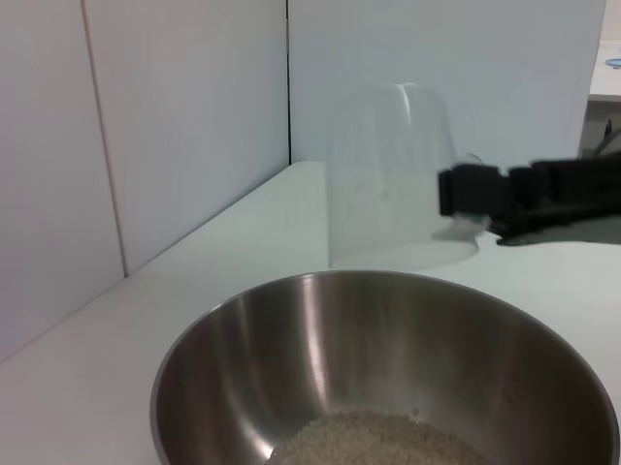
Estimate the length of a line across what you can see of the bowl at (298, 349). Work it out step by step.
Actual span ≈ 21.9 cm
Edge pixels: (160, 368), (590, 368)
Apparent span = 590 - 160 = 430 px
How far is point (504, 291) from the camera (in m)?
0.536
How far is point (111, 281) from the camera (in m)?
0.551
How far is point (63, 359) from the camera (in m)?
0.454
